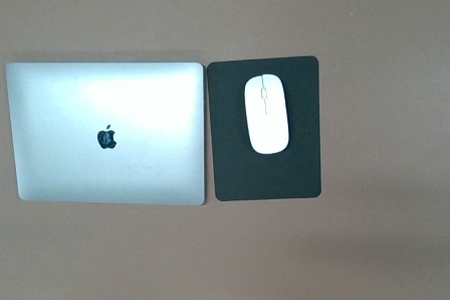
<question>Of the mouse and the silver laptop, which is physically wider? Answer in JSON.</question>
<answer>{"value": "silver laptop"}</answer>
<question>In the frame, is the silver laptop to the right or to the left of the mouse? Answer in JSON.</question>
<answer>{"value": "left"}</answer>
